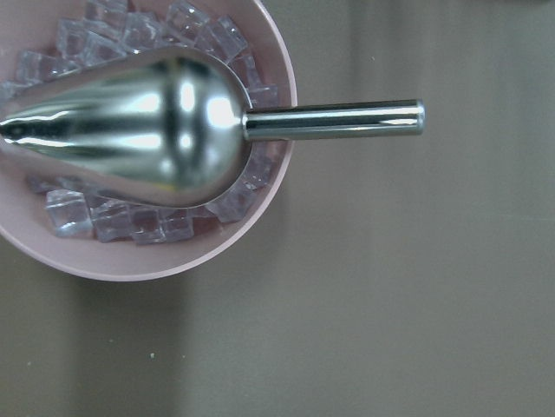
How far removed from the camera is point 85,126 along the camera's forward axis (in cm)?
22.5

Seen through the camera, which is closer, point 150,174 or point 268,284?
point 150,174

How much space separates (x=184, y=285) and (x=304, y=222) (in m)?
0.111

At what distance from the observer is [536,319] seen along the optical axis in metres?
0.342

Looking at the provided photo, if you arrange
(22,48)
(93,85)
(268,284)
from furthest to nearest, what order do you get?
(268,284) → (22,48) → (93,85)

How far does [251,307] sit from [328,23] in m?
0.243

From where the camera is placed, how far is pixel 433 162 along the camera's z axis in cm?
33.6

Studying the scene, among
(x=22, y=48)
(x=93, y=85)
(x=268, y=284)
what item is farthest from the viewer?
(x=268, y=284)

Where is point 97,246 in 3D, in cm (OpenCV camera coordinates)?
(-12.1, 2.6, 26.7)

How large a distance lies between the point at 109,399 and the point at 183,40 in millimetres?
285

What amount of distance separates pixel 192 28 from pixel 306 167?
13.4 centimetres

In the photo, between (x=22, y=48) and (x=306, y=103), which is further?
(x=306, y=103)

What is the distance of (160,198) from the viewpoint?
0.778 feet

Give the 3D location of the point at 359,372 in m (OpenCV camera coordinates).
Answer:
(0.068, 0.138, 0.336)

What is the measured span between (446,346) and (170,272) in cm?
24.4

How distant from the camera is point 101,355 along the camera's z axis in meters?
0.326

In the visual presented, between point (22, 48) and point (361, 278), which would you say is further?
point (361, 278)

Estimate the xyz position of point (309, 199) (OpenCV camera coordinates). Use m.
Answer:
(0.025, -0.006, 0.332)

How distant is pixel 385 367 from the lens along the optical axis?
1.106ft

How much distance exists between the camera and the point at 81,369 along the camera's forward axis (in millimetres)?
325

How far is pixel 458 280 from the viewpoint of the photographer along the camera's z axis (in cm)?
33.9

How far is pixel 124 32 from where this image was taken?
27.0 centimetres

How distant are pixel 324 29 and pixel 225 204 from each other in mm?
179
